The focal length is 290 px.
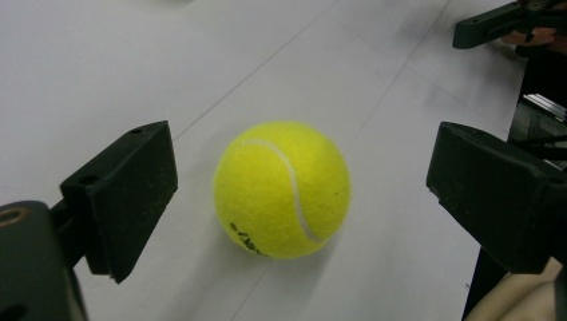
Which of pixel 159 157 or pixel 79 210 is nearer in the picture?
pixel 79 210

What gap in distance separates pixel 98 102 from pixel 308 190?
0.495 feet

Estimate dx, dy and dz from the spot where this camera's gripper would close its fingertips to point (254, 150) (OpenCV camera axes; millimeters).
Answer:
(-17, 0, 13)

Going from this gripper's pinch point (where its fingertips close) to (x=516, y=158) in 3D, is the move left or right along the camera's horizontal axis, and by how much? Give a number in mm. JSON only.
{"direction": "right", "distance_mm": 51}

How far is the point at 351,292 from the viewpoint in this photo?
6.31 inches

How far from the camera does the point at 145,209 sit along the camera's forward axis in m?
0.078

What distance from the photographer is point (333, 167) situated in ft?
0.408

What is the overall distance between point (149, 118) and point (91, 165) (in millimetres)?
125

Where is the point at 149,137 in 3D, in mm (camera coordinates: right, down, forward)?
(-38, -7, 82)

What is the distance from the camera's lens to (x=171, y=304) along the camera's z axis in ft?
0.455

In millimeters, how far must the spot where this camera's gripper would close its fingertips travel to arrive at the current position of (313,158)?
14

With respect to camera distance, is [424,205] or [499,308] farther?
[499,308]

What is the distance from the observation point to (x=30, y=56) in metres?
0.187

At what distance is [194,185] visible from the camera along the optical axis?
0.170m

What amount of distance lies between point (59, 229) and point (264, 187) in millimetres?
68

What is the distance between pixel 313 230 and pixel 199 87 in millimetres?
137

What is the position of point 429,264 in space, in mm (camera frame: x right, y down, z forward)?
(91, 64, 179)

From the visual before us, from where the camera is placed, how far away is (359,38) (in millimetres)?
273

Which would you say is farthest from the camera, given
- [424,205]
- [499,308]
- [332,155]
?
[499,308]

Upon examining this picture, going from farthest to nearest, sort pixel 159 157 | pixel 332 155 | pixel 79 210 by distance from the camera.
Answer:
pixel 332 155 → pixel 159 157 → pixel 79 210

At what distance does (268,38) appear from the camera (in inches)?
9.62

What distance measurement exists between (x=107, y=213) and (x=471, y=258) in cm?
21.0

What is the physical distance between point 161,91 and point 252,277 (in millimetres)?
134

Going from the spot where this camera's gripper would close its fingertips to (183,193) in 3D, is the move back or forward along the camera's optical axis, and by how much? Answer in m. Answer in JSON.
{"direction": "forward", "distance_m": 0.059}

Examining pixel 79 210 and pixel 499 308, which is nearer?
pixel 79 210

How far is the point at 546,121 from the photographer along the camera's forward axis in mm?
1242

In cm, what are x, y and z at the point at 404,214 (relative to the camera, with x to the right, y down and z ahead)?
(8.0, 3.6, 19.2)
